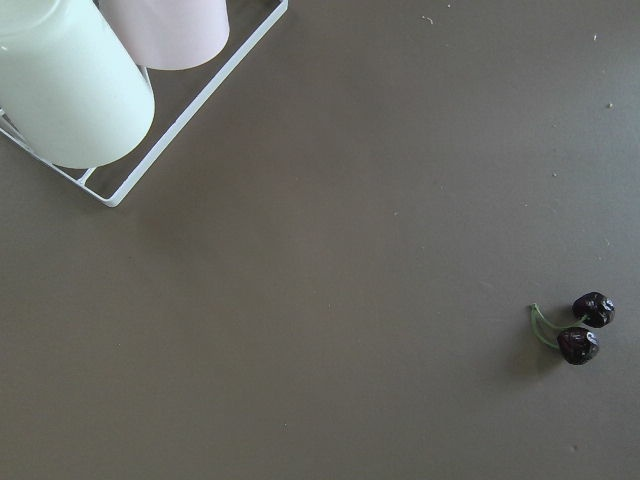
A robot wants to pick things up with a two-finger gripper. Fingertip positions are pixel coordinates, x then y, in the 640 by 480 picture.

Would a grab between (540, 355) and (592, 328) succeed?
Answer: No

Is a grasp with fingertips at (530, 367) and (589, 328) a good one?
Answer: No

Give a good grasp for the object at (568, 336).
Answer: [[554, 313], [584, 376]]

